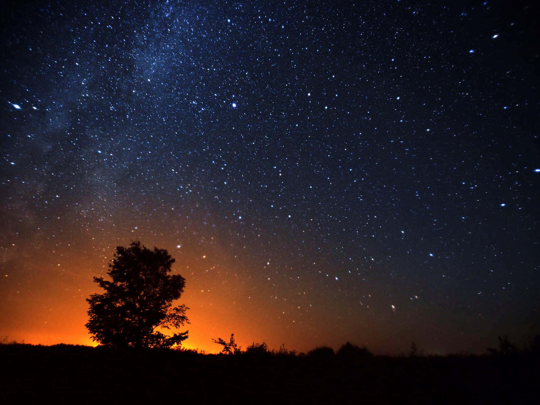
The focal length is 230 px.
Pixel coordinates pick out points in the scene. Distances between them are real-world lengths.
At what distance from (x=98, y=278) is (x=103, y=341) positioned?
10.6ft

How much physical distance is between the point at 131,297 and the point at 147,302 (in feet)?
2.89

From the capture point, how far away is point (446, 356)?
7623 millimetres

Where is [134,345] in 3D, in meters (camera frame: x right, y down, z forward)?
(-6.72, 7.12, 11.32)

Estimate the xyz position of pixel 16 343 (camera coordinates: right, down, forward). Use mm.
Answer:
(-9371, 5186, 8497)

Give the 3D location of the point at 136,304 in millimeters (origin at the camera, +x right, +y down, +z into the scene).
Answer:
(-7412, 5651, 12617)

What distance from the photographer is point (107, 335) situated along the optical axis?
11.6m

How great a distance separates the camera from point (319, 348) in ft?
31.4

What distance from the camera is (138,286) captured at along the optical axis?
13.1 meters

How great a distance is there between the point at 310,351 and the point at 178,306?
27.7ft

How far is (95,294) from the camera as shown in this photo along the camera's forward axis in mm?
12311

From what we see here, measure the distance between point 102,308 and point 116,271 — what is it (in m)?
1.97

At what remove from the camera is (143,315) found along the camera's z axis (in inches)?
490

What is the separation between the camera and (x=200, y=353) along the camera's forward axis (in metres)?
7.63

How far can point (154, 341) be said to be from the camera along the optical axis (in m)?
12.2

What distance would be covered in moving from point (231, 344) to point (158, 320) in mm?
7455

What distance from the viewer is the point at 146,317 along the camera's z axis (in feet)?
40.9

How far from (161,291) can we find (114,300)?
2295 mm
